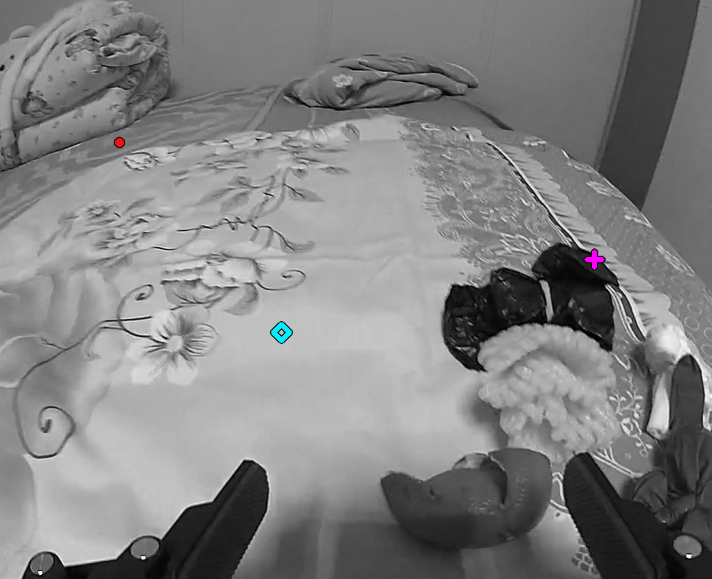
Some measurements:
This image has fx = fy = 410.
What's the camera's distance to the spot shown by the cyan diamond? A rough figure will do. about 24 cm
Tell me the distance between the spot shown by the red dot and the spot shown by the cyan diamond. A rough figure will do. about 104 cm
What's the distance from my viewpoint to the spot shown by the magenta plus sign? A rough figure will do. about 24 cm
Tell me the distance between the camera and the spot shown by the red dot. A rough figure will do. about 95 cm
